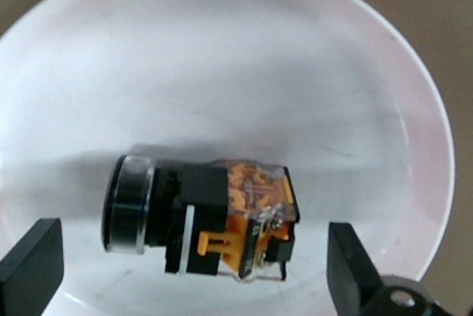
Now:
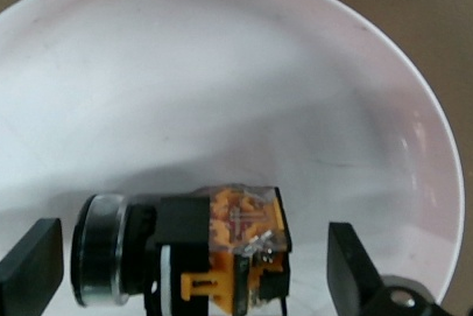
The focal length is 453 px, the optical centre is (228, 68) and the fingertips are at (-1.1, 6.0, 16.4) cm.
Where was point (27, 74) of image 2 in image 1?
[81, 37]
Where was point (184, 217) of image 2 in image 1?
[205, 183]
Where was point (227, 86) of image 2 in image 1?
[256, 70]
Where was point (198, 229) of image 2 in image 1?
[219, 194]
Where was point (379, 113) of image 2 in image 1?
[386, 106]
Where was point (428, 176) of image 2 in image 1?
[423, 168]
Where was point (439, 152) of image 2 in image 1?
[437, 146]
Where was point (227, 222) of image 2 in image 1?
[243, 191]
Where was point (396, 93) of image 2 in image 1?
[404, 90]
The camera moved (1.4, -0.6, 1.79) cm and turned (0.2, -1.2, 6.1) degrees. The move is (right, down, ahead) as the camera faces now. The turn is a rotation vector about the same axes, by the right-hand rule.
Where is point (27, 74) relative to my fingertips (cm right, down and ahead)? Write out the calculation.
Match in image 1: (81, 37)
Lens distortion: small
Without the rotation = (81, 37) rotated by (-0.2, 1.2, -6.1) degrees = (89, 54)
Parallax in x = 89 − 27 = 62 px
Pixels from centre = 89 − 228 = -139 px
Depth = (focal length × move right − pixels from centre × move ahead) / parallax = (453 × 1.4 − (-139) × 1.79) / 62 = (634.2 − (-248.81)) / 62 = 883.01 / 62 = 14.2 cm
Right of the camera = (x − centre x) × depth / focal length = (27 − 228) × 14.2 / 453 = -6.3 cm
Down from the camera = (y − centre y) × depth / focal length = (74 − 68) × 14.2 / 453 = 0.2 cm
Offset = (right, down, depth) − fingertips = (-6.3, 0.2, 14.2) − (-1.1, 6.0, 16.4) = (-5.2, -5.8, -2.2) cm
Is that point where the fingertips would close? no
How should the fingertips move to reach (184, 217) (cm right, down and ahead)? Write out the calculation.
Match in image 1: (205, 183)
Lens distortion: small
Without the rotation = (205, 183) rotated by (-0.2, 1.2, -6.1) degrees = (227, 186)
Parallax in x = 227 − 184 = 43 px
Pixels from centre = 227 − 228 = -1 px
Depth = (focal length × move right − pixels from centre × move ahead) / parallax = (453 × 1.4 − (-1) × 1.79) / 43 = (634.2 − (-1.79)) / 43 = 635.99 / 43 = 14.8 cm
Right of the camera = (x − centre x) × depth / focal length = (184 − 228) × 14.8 / 453 = -1.4 cm
Down from the camera = (y − centre y) × depth / focal length = (217 − 68) × 14.8 / 453 = 4.9 cm
Offset = (right, down, depth) − fingertips = (-1.4, 4.9, 14.8) − (-1.1, 6.0, 16.4) = (-0.3, -1.1, -1.6) cm
Is that point where the fingertips would close? maybe
